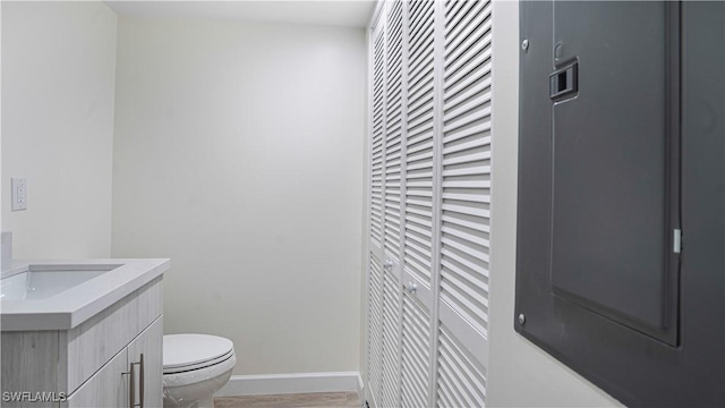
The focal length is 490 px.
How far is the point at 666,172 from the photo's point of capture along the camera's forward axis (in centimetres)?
40

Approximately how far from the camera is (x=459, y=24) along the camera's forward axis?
1128 mm

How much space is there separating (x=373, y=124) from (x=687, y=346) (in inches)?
83.2

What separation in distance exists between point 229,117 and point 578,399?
248cm

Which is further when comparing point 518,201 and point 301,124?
point 301,124

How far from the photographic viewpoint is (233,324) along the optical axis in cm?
275

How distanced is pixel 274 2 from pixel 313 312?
168cm

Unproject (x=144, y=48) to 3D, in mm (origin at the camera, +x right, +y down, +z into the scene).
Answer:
(-1184, -846, 2652)

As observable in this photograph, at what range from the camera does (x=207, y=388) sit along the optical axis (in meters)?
2.10

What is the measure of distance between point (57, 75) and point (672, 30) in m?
2.26

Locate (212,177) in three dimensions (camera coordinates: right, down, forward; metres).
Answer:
(-0.83, -0.15, 2.72)

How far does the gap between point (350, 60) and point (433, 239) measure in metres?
1.78

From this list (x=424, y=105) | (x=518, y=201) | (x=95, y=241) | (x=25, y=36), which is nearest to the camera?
(x=518, y=201)

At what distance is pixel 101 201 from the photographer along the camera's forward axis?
253cm

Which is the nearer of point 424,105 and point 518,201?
point 518,201

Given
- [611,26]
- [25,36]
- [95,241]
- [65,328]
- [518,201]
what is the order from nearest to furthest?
1. [611,26]
2. [518,201]
3. [65,328]
4. [25,36]
5. [95,241]

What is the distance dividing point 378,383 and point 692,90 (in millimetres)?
1973

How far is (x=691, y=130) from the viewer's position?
1.26ft

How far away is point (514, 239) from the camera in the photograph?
28.9 inches

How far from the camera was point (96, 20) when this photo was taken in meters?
2.39

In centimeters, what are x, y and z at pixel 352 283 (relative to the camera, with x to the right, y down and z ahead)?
(-6, 46, 284)

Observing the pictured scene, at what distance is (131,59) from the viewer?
8.68ft

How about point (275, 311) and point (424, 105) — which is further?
point (275, 311)
